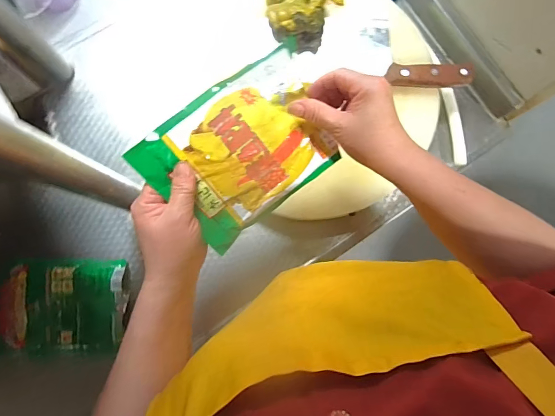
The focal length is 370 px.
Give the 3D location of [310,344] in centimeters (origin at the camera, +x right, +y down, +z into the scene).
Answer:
(2.3, 9.2, 24.5)

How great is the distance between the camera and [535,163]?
156.2 centimetres

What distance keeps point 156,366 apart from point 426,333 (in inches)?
9.42

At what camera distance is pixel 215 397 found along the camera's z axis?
230 millimetres

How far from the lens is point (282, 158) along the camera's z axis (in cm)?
37.8

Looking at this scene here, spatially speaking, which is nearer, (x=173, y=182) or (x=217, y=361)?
(x=217, y=361)

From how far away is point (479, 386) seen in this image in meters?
0.193

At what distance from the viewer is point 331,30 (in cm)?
55.5

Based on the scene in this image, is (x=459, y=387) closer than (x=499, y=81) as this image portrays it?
Yes

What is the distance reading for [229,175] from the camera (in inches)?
14.80

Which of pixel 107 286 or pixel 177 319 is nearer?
pixel 177 319

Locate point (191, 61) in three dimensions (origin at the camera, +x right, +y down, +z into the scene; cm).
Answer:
(-16.7, -28.9, 74.5)

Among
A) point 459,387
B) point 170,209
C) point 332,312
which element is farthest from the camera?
point 170,209

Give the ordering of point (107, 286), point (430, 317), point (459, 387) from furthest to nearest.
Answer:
1. point (107, 286)
2. point (430, 317)
3. point (459, 387)

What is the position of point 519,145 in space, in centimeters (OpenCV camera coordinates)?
(109.0, -27.9, 158.8)

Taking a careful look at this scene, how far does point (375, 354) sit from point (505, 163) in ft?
5.778

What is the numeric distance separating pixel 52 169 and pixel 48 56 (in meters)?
0.318

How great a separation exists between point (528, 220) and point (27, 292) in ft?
2.056

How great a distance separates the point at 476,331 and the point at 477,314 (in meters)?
0.012

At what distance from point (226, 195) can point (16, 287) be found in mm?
366

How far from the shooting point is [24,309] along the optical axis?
0.533 m

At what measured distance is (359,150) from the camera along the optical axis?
0.352 metres

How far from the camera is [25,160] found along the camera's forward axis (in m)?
0.292
